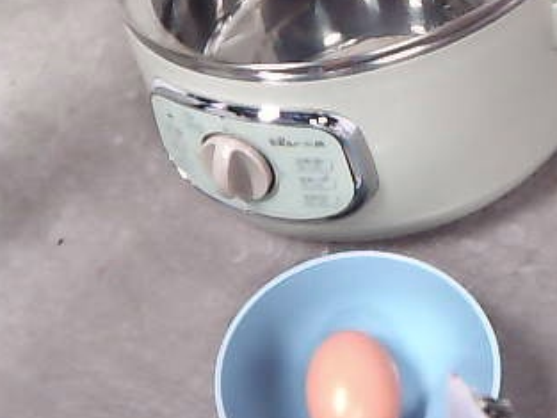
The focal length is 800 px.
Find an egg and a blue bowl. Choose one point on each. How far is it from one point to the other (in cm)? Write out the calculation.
Egg: pixel (353, 370), depth ≈ 35.9 cm
Blue bowl: pixel (392, 296), depth ≈ 38.1 cm
Difference in the image plane ≈ 3.9 cm
Depth difference = 38.1 - 35.9 = 2.2 cm
Total distance = sqrt(difference in the image plane^2 + depth difference^2) = sqrt(3.9^2 + 2.2^2) = 4.5 cm
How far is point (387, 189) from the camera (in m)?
0.383
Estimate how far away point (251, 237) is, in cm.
47.2
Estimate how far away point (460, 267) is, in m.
0.419
